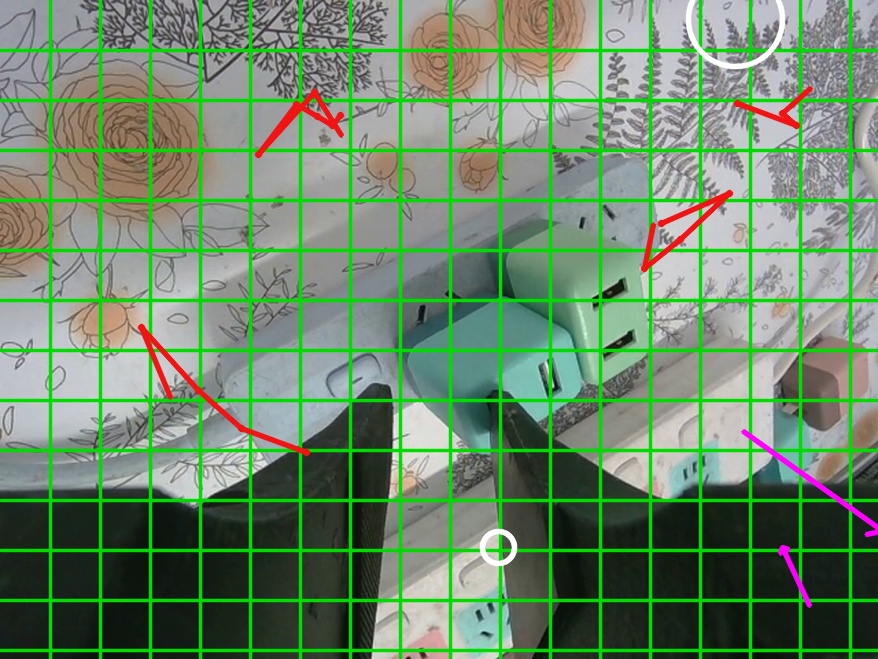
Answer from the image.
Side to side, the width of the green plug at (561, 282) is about 3.1 cm.
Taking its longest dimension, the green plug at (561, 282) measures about 5.4 cm.
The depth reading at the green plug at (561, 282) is 15.0 cm.
